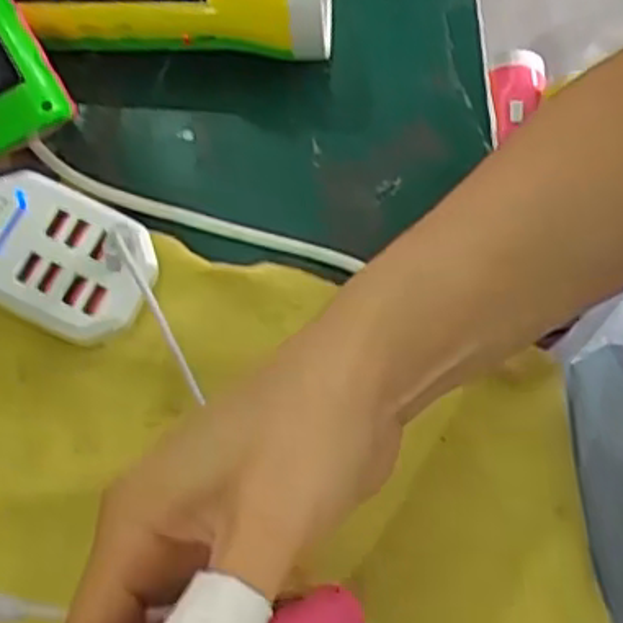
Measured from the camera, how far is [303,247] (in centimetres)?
39.5

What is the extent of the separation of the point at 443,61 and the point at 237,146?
0.104m

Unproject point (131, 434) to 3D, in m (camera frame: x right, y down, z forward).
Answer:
(-0.070, 0.047, 0.367)

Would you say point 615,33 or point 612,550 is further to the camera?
point 615,33

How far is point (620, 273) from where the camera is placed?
345 mm

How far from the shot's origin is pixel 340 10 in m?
0.451

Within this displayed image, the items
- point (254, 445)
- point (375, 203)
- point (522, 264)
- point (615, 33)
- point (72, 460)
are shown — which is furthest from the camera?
point (615, 33)

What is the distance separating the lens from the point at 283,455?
24.3 centimetres

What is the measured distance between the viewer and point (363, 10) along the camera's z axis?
450 mm

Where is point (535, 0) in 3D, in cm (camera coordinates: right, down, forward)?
(22.0, -30.5, 91.6)

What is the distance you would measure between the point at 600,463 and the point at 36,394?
0.860 ft

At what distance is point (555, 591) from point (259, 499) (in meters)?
0.158

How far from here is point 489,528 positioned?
34.7 centimetres

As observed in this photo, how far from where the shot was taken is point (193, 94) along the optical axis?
424 millimetres

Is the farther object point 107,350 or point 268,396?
point 107,350

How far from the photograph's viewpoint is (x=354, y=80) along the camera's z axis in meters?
0.426

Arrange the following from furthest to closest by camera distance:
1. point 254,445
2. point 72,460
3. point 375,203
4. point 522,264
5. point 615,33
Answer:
point 615,33, point 375,203, point 72,460, point 522,264, point 254,445

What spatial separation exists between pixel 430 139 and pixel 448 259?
13.7cm

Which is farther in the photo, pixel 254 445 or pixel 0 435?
pixel 0 435

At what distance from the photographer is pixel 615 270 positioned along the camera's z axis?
0.342 meters

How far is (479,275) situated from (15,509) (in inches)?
7.51

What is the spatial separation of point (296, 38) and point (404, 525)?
21.2cm

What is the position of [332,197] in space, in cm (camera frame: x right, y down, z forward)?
(0.9, -5.0, 40.8)
